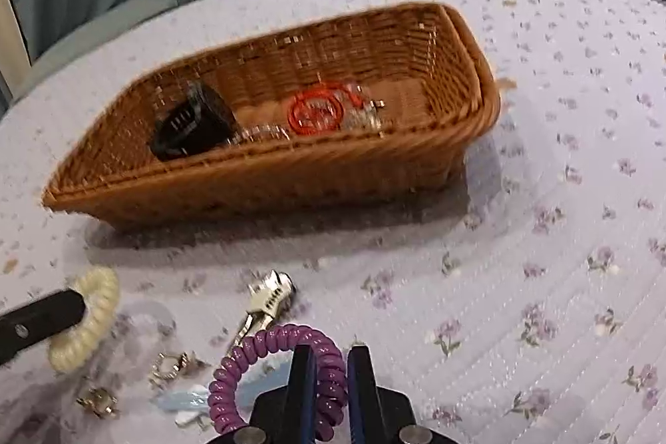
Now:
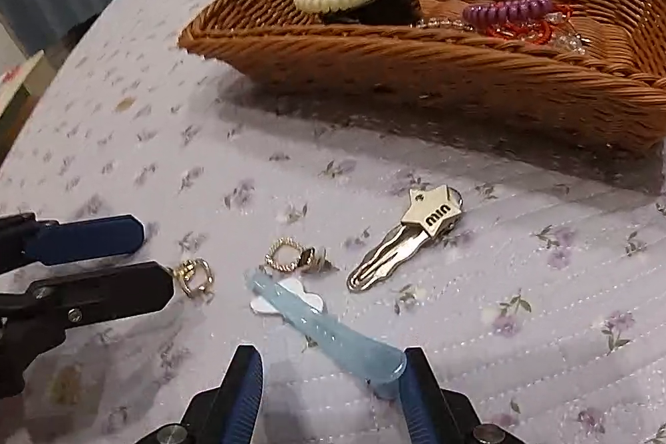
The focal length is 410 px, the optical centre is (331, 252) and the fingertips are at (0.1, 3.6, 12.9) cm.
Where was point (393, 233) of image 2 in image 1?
[245, 324]
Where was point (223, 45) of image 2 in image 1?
[78, 201]
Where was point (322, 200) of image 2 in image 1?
[185, 312]
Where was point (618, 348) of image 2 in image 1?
[453, 351]
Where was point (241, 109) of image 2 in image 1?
[106, 251]
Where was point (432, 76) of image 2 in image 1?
[245, 186]
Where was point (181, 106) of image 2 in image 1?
[58, 258]
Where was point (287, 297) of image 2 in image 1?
[178, 396]
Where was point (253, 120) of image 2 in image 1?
[118, 259]
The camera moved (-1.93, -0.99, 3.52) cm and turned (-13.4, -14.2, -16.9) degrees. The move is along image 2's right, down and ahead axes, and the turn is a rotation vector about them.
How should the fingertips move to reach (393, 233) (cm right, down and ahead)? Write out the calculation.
In image 1: (245, 324)
Lens distortion: too large to triangulate
Estimated depth: about 15.7 cm
Right of the camera = (x - centre x) * depth / focal length = (393 - 331) * 15.7 / 410 = 2.4 cm
Down from the camera = (y - centre y) * depth / focal length = (233 - 252) * 15.7 / 410 = -0.7 cm
Offset = (right, down, depth) - fingertips = (2.4, -0.7, 15.7) - (0.1, 3.6, 12.9) = (2.3, -4.3, 2.8) cm
Would closing now pinch that exact spot? no
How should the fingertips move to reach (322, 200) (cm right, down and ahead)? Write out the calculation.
In image 1: (185, 312)
Lens distortion: too large to triangulate
Estimated depth: about 18.3 cm
Right of the camera = (x - centre x) * depth / focal length = (322 - 331) * 18.3 / 410 = -0.4 cm
Down from the camera = (y - centre y) * depth / focal length = (200 - 252) * 18.3 / 410 = -2.3 cm
Offset = (right, down, depth) - fingertips = (-0.4, -2.3, 18.3) - (0.1, 3.6, 12.9) = (-0.5, -5.9, 5.4) cm
Would closing now pinch that exact spot? no
